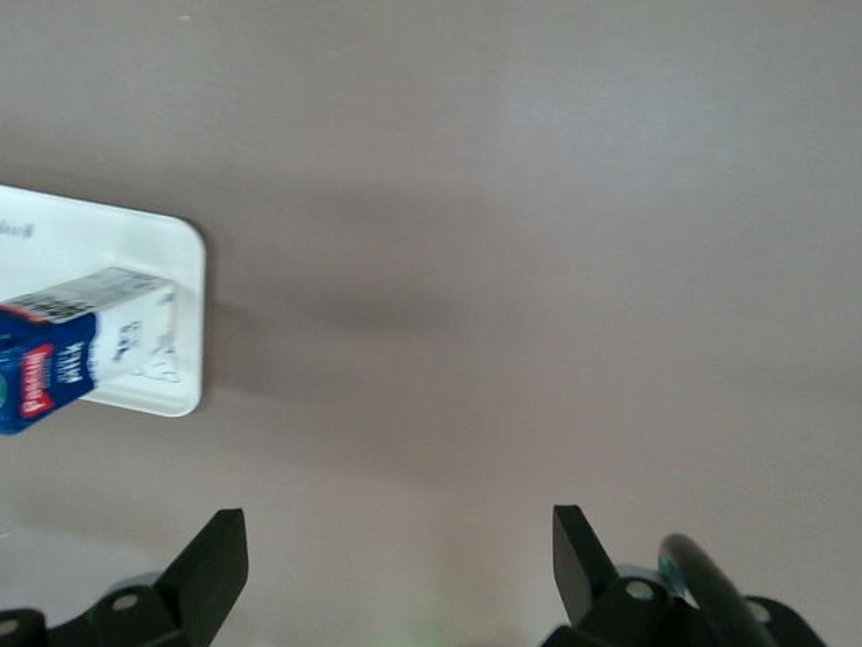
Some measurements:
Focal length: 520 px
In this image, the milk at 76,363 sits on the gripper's left.
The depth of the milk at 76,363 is 41.7 cm.
